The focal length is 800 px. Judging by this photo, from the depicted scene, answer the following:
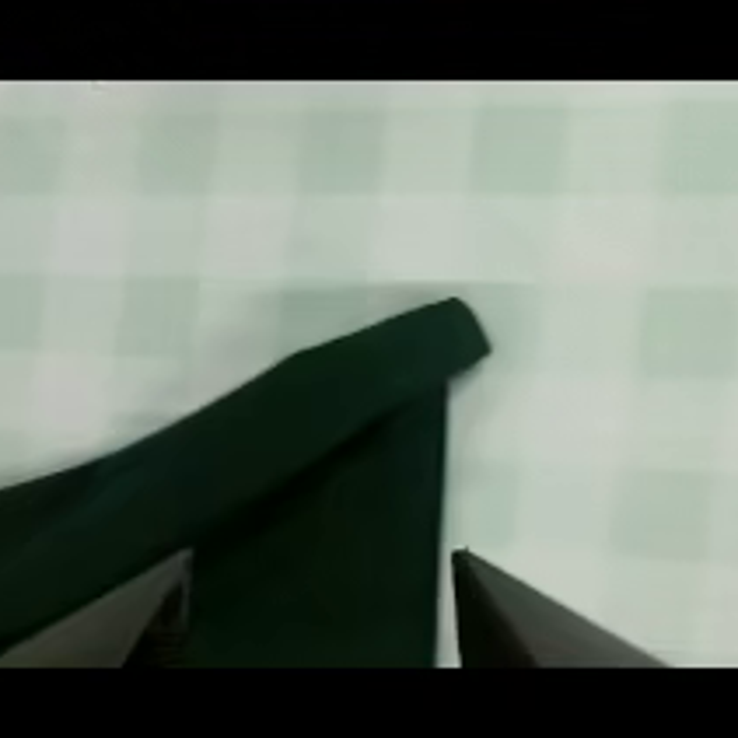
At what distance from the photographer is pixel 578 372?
1.138 feet

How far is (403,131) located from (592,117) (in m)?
0.080

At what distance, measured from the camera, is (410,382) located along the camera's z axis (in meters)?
0.348

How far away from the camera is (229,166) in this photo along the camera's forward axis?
0.377m

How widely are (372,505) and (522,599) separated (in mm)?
188

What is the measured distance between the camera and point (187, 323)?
372 millimetres

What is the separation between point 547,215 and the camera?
0.354 m

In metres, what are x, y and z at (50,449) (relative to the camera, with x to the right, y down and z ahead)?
(-0.153, 0.038, 0.374)

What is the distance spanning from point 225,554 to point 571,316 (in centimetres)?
18.2

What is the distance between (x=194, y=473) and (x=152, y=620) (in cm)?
19.8

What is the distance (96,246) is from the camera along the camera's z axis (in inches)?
15.03

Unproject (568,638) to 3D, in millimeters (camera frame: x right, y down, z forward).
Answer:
(35, 48, 141)

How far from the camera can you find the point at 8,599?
34.3cm

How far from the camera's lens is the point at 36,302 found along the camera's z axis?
0.381 m

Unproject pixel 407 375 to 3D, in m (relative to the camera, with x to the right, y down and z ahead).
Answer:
(0.016, 0.003, 0.348)

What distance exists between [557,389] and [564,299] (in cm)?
3.9

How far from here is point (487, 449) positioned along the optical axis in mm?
349

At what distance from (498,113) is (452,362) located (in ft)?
0.361
